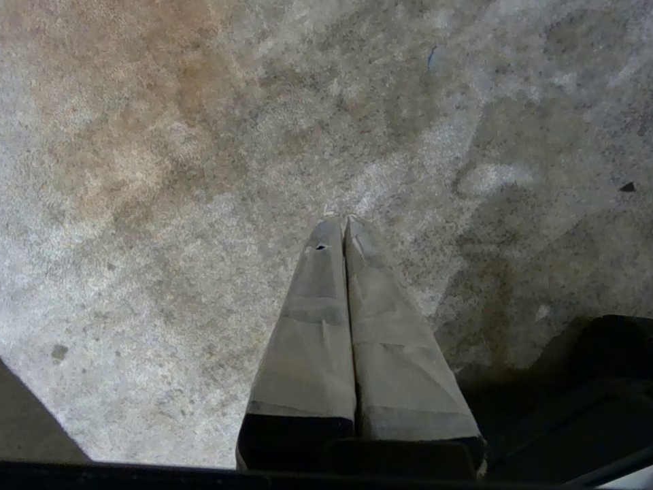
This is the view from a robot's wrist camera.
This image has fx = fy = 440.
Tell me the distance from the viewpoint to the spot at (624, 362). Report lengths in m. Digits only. 0.44
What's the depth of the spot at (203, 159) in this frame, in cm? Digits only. 46
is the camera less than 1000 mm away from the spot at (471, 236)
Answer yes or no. yes
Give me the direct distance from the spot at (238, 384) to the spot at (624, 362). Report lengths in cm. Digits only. 40
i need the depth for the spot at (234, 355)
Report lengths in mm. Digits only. 513
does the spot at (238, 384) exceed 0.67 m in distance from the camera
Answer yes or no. no
